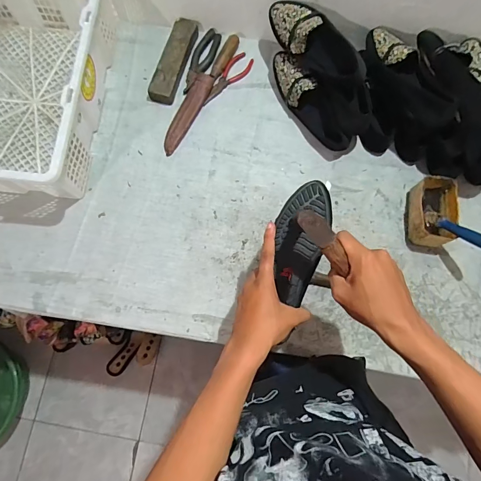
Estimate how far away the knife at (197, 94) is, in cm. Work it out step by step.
Edge pixels: (235, 34), (164, 151)
True size across the line of sight ≈ 30.2 cm
Apparent size = √((235 - 164)² + (151 - 34)²) = 137 px
Focal length ≈ 350 px
Distance from the camera = focal length × true size / apparent size = 350 × 30.2 / 137 = 77.2 cm
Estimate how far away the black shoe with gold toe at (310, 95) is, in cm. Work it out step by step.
Edge pixels: (272, 61), (354, 144)
True size across the line of sight ≈ 24.2 cm
Apparent size = √((354 - 272)² + (144 - 61)²) = 117 px
Distance from the camera = focal length × true size / apparent size = 350 × 24.2 / 117 = 72.4 cm
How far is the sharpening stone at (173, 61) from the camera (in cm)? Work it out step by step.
Edge pixels: (189, 19), (157, 103)
True size across the line of sight ≈ 19.8 cm
Apparent size = √((189 - 157)² + (103 - 19)²) = 90 px
Distance from the camera = focal length × true size / apparent size = 350 × 19.8 / 90 = 77.0 cm
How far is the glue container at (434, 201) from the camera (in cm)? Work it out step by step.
Edge pixels: (432, 176), (432, 248)
True size across the line of sight ≈ 13.9 cm
Apparent size = 248 - 176 = 72 px
Distance from the camera = focal length × true size / apparent size = 350 × 13.9 / 72 = 67.6 cm
